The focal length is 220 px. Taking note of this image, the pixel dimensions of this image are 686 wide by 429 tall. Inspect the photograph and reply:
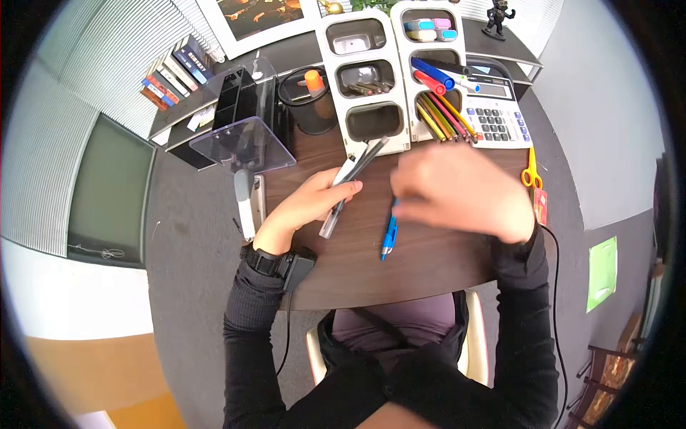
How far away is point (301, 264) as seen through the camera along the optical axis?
0.29 m

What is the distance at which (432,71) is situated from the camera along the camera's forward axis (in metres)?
0.24

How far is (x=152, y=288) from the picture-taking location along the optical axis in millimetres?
1246

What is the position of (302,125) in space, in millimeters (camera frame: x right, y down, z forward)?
(-60, -154, 385)

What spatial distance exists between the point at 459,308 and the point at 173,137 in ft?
5.26

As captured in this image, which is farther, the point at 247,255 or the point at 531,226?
the point at 247,255

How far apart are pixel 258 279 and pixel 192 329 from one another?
1429 mm

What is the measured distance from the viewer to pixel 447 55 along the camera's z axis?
28.1 cm

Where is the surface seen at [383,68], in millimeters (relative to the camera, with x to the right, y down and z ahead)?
(83, -244, 319)

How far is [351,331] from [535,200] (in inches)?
18.40

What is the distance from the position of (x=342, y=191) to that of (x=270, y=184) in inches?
6.68

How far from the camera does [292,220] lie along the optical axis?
0.27 m

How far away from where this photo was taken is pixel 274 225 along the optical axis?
0.27 metres

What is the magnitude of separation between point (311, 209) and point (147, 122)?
81.45 inches

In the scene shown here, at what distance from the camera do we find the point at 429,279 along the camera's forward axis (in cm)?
30.2

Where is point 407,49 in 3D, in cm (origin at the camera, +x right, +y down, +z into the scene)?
(10.0, -21.9, 23.0)

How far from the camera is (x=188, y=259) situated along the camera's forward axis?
3.954ft

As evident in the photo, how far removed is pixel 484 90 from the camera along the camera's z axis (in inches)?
12.43

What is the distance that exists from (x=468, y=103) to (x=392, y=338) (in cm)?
48.7
